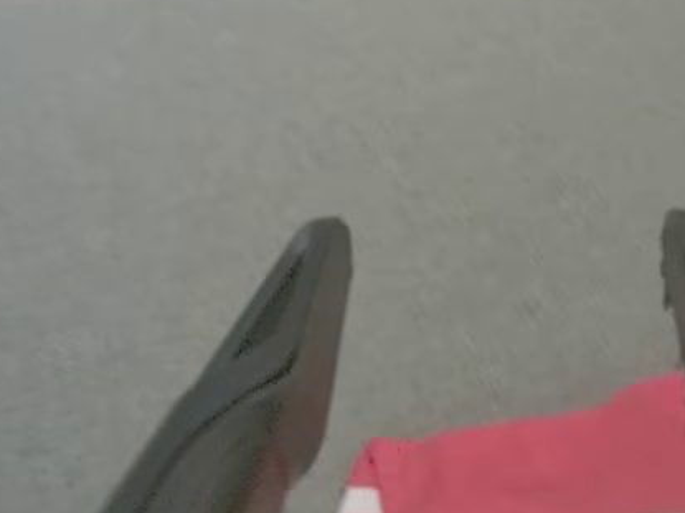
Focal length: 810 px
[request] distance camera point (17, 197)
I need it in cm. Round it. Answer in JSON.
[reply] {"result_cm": 33}
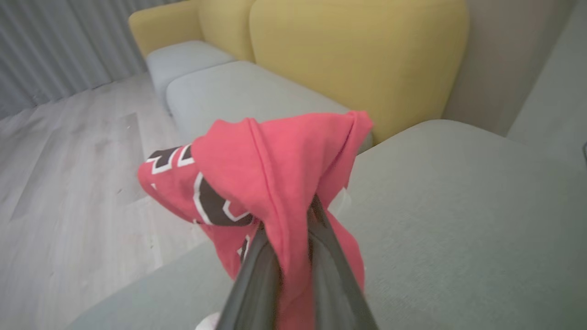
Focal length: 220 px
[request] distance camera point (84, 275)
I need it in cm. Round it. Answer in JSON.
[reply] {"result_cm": 82}
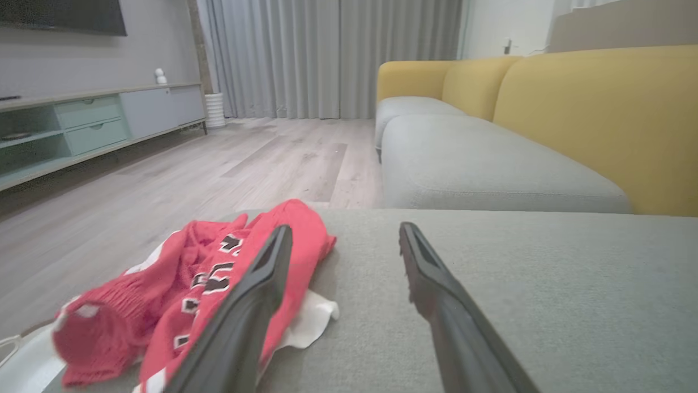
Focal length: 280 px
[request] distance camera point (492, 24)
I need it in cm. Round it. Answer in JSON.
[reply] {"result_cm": 240}
